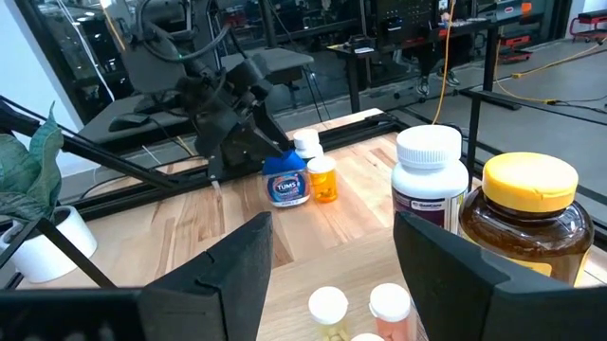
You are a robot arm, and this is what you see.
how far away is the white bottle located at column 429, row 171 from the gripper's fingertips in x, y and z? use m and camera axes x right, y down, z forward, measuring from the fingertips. (0.084, -0.018, 0.134)
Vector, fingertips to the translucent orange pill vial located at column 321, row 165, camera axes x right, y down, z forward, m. (0.008, -0.028, 0.373)
